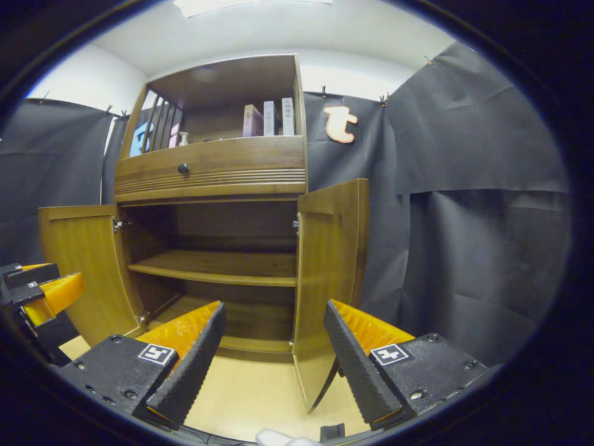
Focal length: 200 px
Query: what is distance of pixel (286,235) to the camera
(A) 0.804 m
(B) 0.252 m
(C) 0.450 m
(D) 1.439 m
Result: (A) 0.804 m
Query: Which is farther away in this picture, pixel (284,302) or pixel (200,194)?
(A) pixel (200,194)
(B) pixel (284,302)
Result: (B) pixel (284,302)
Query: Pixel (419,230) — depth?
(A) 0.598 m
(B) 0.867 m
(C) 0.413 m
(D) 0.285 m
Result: (B) 0.867 m
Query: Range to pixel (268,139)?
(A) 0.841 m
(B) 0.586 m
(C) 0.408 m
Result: (C) 0.408 m
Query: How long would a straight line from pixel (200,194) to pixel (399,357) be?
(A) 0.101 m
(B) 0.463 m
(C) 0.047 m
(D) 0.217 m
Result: (B) 0.463 m
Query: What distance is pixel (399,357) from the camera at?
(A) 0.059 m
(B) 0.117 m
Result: (A) 0.059 m
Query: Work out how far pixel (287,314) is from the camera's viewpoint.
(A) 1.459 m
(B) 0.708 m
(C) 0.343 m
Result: (B) 0.708 m
